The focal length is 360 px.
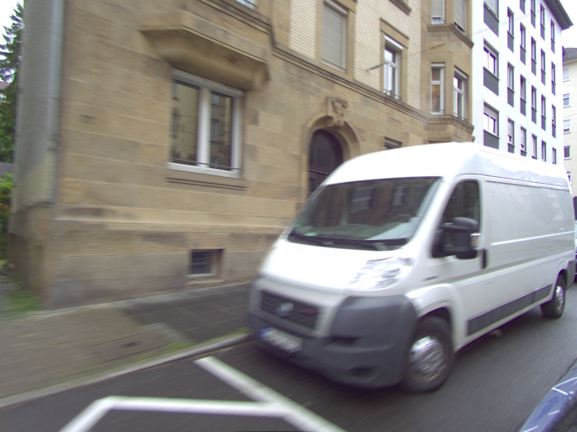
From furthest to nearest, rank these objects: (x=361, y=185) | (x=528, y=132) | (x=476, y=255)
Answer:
(x=528, y=132)
(x=361, y=185)
(x=476, y=255)

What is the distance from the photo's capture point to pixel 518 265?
4479 mm

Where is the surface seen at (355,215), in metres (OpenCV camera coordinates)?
(0.99, -0.01, 5.36)

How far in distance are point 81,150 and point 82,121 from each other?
1.43 ft

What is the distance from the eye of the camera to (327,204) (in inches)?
197

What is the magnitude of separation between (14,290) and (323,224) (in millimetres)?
7425

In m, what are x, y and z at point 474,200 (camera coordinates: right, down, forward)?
(2.07, -0.17, 4.06)

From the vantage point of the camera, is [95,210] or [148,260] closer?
[95,210]

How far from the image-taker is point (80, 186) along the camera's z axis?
18.4 ft

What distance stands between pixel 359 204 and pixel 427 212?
6.48ft

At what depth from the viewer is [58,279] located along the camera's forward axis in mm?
5300

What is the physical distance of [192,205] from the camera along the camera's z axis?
22.5 feet

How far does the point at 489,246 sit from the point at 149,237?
517cm

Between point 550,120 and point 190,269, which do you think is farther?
point 550,120

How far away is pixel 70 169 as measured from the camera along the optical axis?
5.47m

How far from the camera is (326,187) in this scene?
15.9 ft

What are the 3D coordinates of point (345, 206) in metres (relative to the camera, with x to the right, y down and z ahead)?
(0.84, -0.14, 5.35)

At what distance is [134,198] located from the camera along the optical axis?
242 inches

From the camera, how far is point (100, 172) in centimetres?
577

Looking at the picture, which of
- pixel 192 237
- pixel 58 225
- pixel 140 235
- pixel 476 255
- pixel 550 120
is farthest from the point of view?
pixel 550 120

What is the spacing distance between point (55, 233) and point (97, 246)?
2.06ft

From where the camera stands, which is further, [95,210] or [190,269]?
[190,269]

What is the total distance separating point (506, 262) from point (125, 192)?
18.6ft
